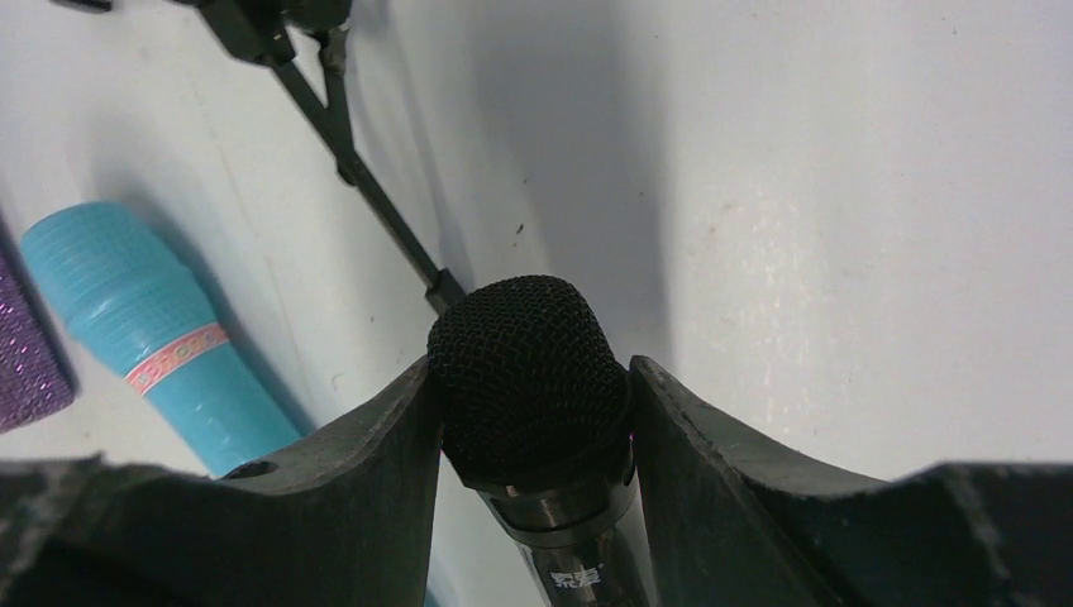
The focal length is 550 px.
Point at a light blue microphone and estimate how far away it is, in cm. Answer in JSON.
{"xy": [120, 290], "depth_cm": 19.4}
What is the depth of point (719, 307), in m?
0.190
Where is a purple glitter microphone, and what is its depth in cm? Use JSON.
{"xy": [34, 386], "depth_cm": 24.2}
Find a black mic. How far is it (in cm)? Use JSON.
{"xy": [527, 373], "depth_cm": 12.5}
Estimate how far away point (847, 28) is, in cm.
16.4
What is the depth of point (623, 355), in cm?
20.1
